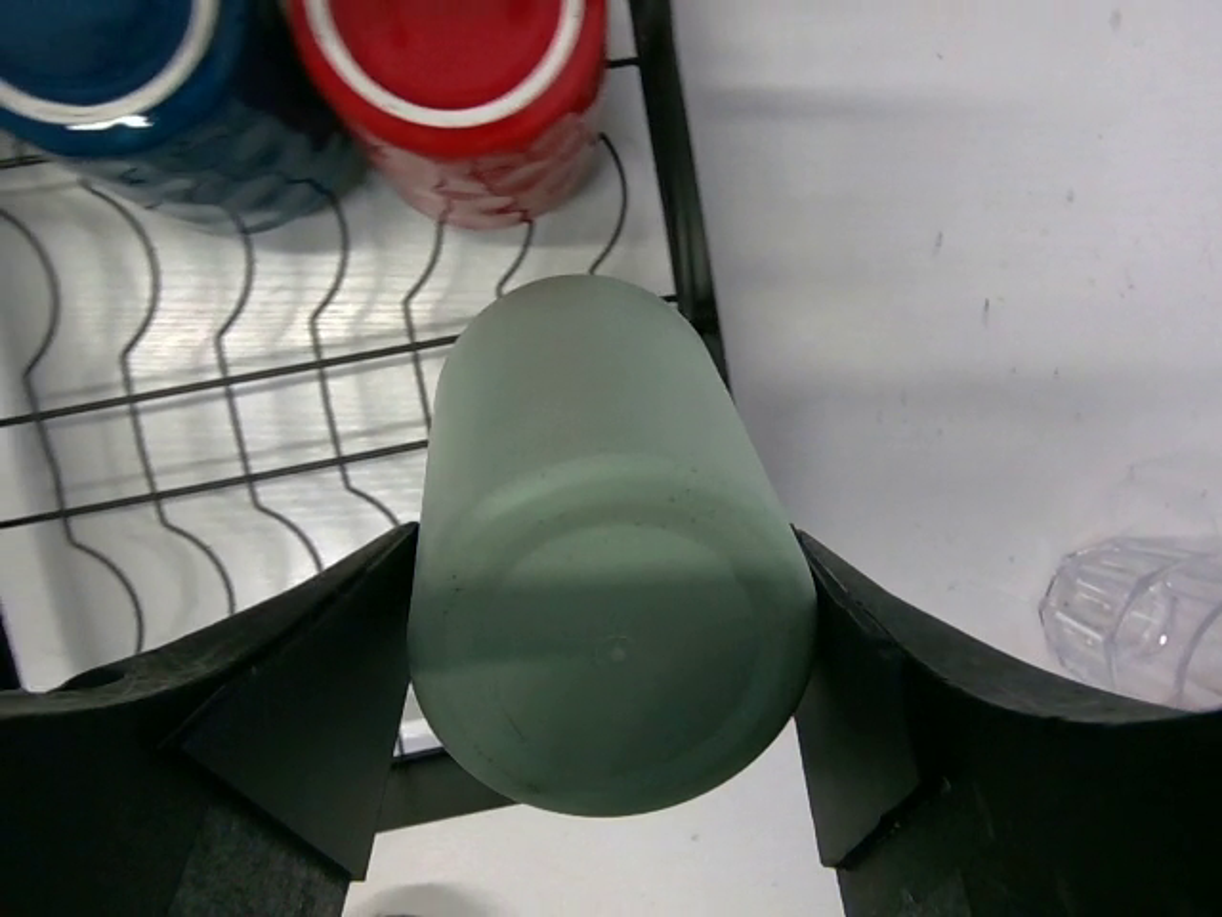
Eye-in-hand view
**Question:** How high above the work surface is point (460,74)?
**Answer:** approx. 11 centimetres

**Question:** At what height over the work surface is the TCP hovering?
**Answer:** approx. 17 centimetres

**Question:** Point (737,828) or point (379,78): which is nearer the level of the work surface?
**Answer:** point (737,828)

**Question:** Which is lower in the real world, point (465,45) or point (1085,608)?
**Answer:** point (1085,608)

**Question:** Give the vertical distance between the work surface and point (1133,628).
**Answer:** approx. 6 centimetres

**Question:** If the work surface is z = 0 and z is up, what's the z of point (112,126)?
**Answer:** approx. 11 centimetres

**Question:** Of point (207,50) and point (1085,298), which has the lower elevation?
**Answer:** point (1085,298)

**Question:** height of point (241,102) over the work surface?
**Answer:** approx. 10 centimetres

